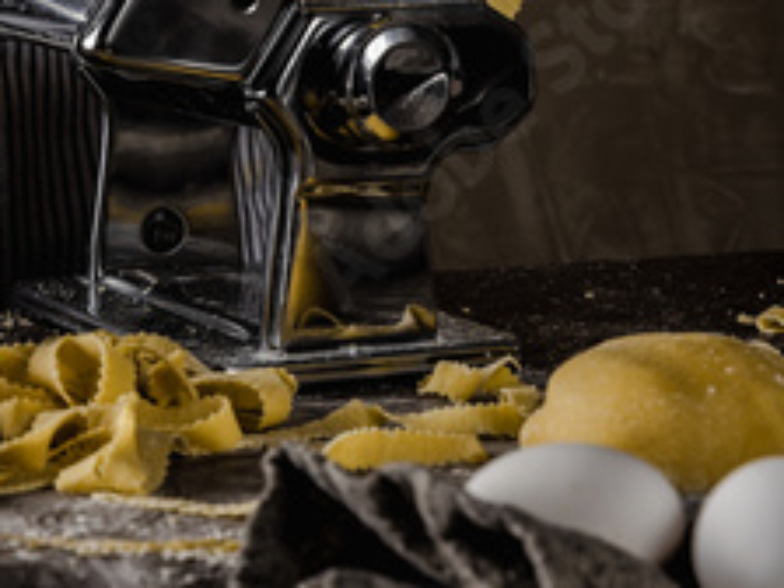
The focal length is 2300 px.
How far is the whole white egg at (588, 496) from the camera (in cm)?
79.4
